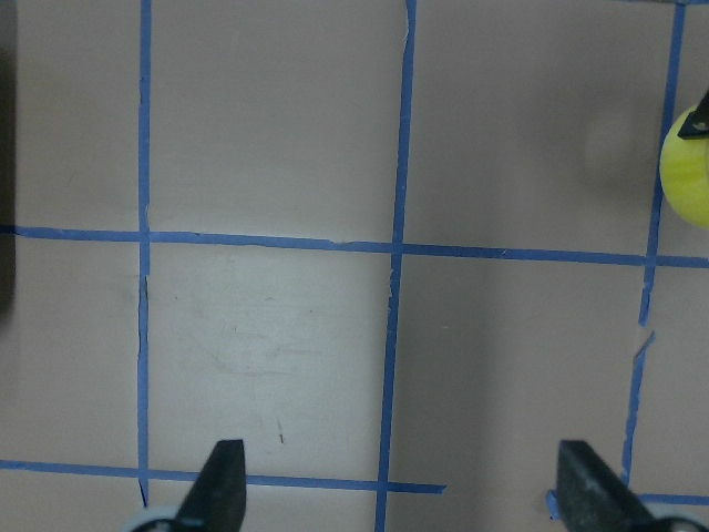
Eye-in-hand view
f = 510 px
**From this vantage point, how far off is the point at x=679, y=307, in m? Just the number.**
0.493

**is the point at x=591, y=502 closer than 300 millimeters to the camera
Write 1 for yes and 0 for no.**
1

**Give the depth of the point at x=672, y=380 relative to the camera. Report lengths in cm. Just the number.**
50.2

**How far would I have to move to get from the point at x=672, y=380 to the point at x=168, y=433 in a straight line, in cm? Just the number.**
50.0

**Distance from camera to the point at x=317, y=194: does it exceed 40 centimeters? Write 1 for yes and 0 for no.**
1

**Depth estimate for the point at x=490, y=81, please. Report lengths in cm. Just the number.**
47.0

